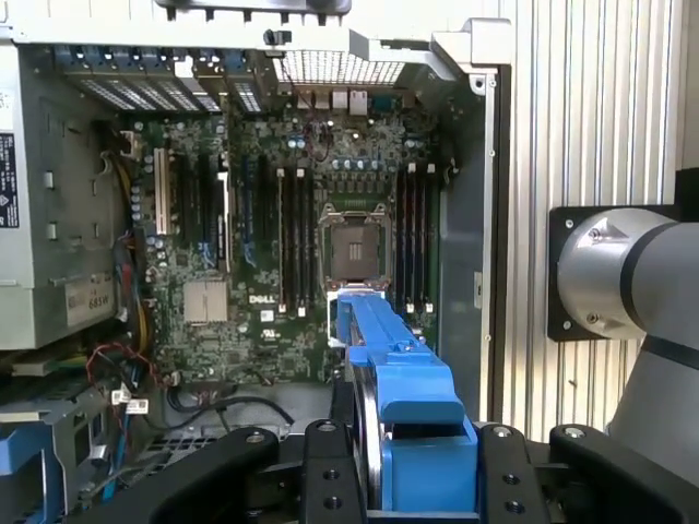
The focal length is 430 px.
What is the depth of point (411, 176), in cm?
46.3
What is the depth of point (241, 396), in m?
0.484
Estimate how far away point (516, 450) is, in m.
0.101
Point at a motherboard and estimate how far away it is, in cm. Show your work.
Position in the image: (265, 213)
Opposite edges: (146, 249), (438, 234)
Apparent size = √((438 - 146)² + (249 - 234)²) = 292 px
True size ≈ 30.9 cm
Distance = focal length × true size / apparent size = 430 × 30.9 / 292 = 45.5 cm
